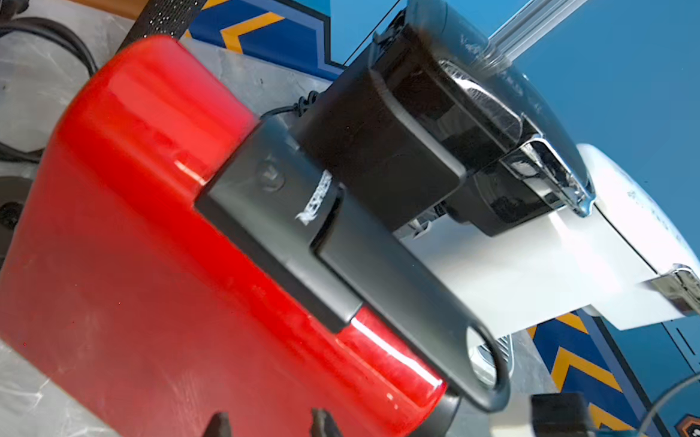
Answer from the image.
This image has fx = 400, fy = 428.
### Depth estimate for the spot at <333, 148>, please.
~12.6 in

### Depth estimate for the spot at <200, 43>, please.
~18.8 in

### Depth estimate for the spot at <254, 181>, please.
~5.8 in

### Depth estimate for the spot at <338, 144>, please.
~12.5 in

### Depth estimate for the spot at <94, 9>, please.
~15.0 in

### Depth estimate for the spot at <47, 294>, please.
~7.0 in

